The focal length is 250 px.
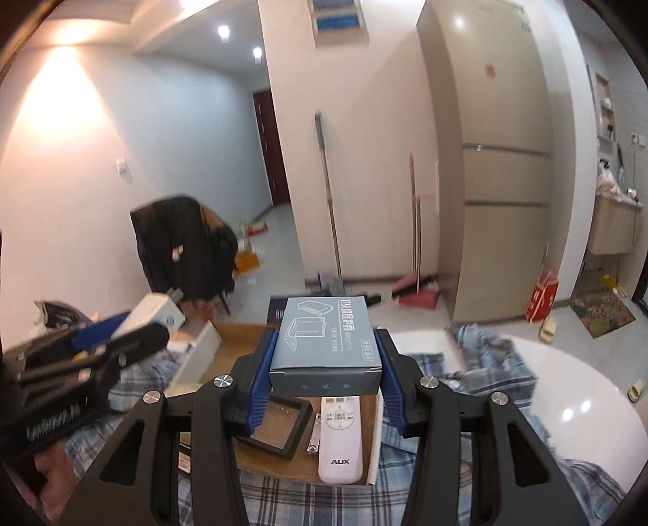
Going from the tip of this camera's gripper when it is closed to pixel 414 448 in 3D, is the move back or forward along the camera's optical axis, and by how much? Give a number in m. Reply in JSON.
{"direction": "forward", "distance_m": 0.053}

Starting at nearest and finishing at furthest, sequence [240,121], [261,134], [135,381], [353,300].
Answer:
[353,300] → [135,381] → [240,121] → [261,134]

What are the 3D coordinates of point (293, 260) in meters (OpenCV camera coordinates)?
(-0.273, -0.092, 2.300)

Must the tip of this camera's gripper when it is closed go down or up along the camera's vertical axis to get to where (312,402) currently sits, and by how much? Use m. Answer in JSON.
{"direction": "down", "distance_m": 0.112}

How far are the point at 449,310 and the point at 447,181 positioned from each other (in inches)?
28.71

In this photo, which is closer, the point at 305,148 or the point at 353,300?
the point at 353,300

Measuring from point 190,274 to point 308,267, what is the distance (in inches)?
32.53

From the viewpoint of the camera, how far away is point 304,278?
198.2 centimetres

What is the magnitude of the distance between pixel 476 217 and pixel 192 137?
2737 millimetres

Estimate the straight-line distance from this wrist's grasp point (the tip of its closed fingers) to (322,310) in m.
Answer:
0.015

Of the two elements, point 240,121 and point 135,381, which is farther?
point 240,121

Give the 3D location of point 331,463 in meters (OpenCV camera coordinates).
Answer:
(0.008, 0.175, 0.176)

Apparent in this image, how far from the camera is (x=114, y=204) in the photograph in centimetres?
132.8

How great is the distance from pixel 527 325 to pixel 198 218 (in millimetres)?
2025

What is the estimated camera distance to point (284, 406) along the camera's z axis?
0.248 meters

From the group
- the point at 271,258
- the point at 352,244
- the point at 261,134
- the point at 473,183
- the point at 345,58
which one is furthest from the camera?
the point at 261,134

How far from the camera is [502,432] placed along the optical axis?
0.046 meters

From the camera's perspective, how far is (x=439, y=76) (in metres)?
0.824

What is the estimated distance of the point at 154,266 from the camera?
1245 mm

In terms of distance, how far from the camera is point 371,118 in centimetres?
122.3

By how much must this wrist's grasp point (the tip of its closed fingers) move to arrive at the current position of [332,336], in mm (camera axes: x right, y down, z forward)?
(3, -6, -17)

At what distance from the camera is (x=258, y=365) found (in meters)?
0.087

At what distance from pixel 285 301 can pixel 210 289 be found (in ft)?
1.758

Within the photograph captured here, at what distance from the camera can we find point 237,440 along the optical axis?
211 mm

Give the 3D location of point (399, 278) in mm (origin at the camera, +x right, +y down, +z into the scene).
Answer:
(539, 61, 1688)

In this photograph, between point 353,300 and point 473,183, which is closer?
point 353,300
